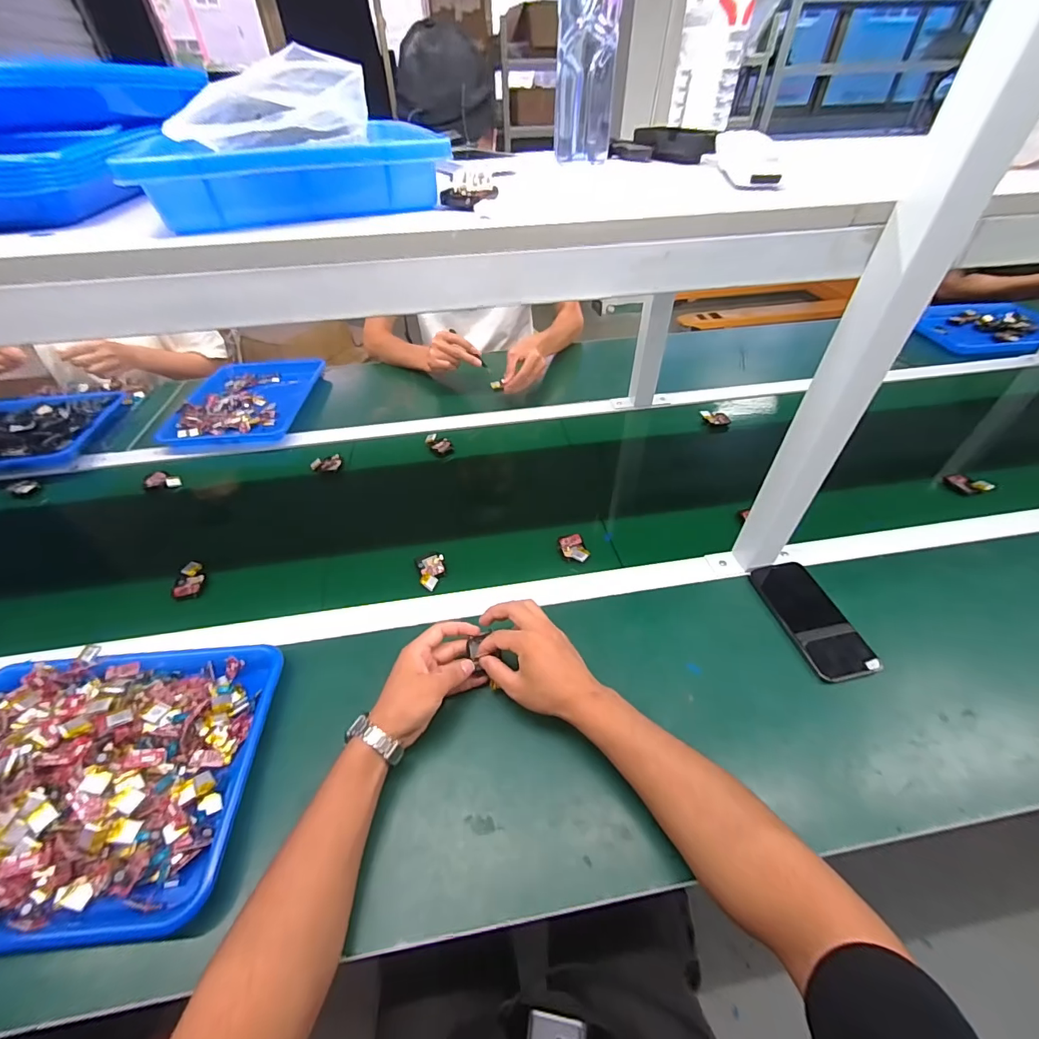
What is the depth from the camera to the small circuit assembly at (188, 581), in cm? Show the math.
Edges: (189, 562), (188, 599)
Actual size across the view ~ 5.2 cm
Apparent size = sqrt((189 - 188)**2 + (599 - 562)**2) = 37 px
Focal length ~ 450 px
Depth = focal length * actual size / apparent size = 450 * 5.2 / 37 = 63.2 cm
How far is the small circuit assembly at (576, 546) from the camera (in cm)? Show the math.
Edges: (567, 535), (582, 563)
Actual size across the view ~ 4.7 cm
Apparent size = sqrt((582 - 567)**2 + (563 - 535)**2) = 32 px
Depth = focal length * actual size / apparent size = 450 * 4.7 / 32 = 66.1 cm
